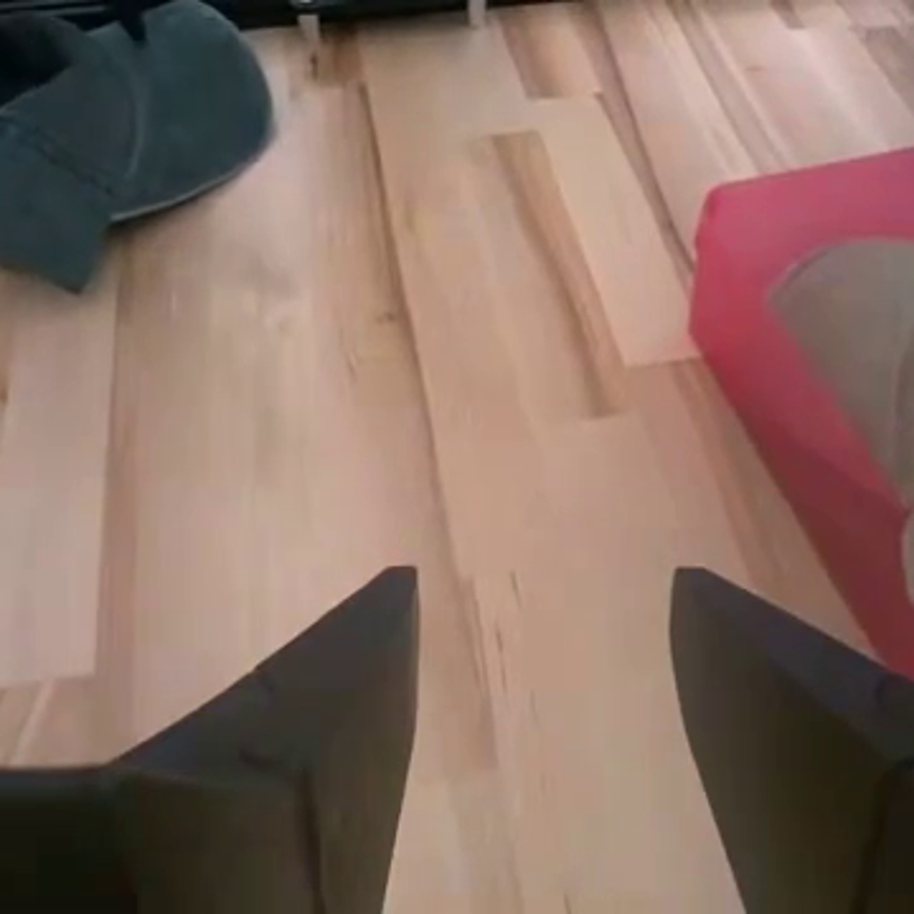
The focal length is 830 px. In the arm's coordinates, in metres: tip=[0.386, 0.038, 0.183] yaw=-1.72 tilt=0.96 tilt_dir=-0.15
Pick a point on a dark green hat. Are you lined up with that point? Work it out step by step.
Dark green hat: pixel (52, 115)
Going straight down, the gripper lands at: (511, 849)
Error right in the image ≈ -0.209 m
Error up in the image ≈ 0.299 m
Image right, in the arm's axes = (cos(yaw), sin(yaw)) = (cos(-1.72), sin(-1.72)) = (-0.149, -0.989)
Image up, in the arm's axes = (-sin(yaw), cos(yaw)) = (0.989, -0.149)
Move = error right × image right + error up × image up = -0.209 × (-0.149, -0.989) + 0.299 × (0.989, -0.149) = (0.327, 0.162) m
Goal = tip + move = (0.386, 0.038) + (0.327, 0.162) = (0.713, 0.200) m
Length of the move = √(0.327² + 0.162²) = 0.365 m
Lined up (within 0.02 m)? 0.365 ≥ 0.02, so no
